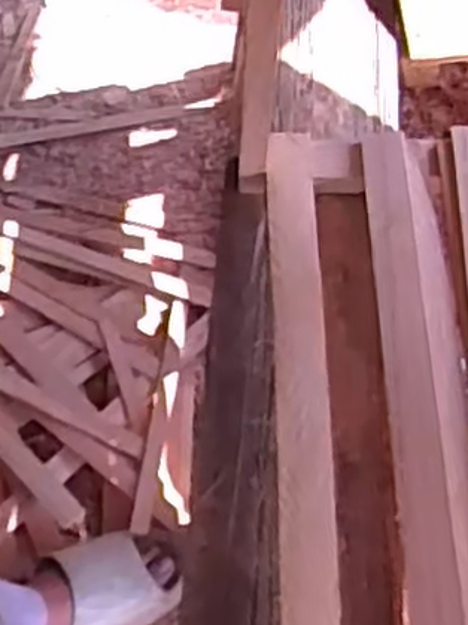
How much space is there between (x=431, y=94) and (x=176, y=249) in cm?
48.2

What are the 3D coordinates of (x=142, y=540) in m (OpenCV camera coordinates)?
(-0.114, 0.285, 1.297)

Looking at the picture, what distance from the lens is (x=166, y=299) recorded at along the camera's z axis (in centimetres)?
149.2

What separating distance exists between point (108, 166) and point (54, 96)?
0.549 feet

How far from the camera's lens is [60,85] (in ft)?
5.546

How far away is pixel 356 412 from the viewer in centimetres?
74.5

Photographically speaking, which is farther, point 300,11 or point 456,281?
point 300,11

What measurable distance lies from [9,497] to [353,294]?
2.424ft

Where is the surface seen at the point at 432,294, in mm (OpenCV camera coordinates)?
(154, -14, 762)

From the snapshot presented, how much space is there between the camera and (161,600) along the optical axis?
127.4 cm

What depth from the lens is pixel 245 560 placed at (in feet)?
2.304

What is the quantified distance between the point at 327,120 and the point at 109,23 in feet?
3.347

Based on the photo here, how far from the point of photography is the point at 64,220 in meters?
1.579

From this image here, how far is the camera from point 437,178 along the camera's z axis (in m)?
0.814

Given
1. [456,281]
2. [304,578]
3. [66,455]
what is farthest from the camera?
[66,455]

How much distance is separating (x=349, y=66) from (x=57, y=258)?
741 millimetres

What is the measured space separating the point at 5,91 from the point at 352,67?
0.933 metres

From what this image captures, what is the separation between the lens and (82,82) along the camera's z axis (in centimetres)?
169.2

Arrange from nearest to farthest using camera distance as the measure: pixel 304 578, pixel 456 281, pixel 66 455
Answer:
pixel 304 578 < pixel 456 281 < pixel 66 455

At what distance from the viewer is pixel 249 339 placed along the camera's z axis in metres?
0.779

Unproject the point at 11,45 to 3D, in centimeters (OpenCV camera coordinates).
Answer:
(-39.1, -46.9, 172.7)
